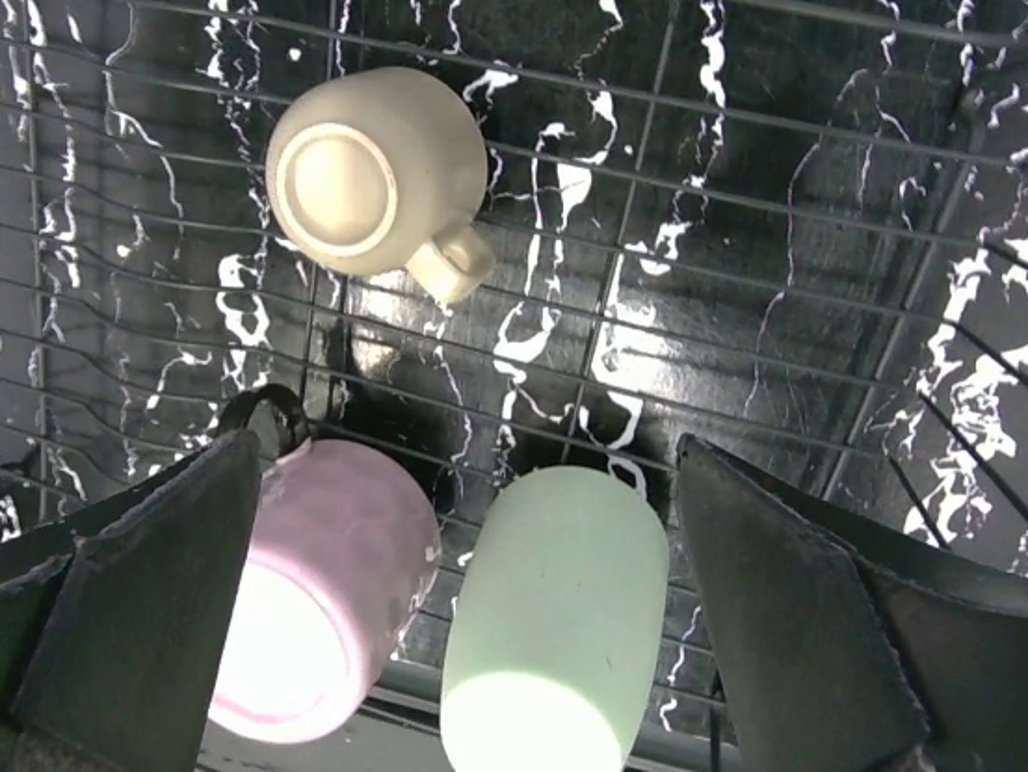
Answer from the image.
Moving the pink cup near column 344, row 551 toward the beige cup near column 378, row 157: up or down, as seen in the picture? Up
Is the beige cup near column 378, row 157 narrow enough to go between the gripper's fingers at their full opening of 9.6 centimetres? Yes
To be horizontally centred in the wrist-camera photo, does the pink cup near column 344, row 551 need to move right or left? Right
